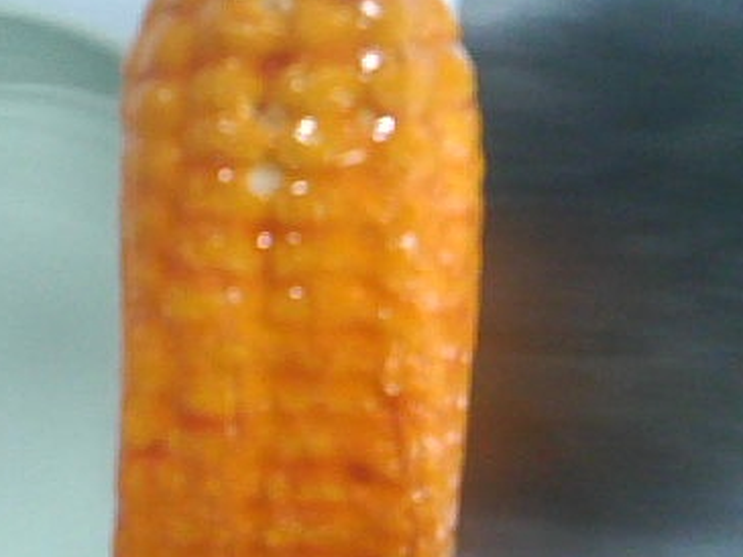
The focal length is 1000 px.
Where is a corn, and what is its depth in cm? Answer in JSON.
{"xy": [302, 137], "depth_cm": 8.2}
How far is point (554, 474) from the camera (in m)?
0.181
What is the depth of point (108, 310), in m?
0.234
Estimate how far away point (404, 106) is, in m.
0.083
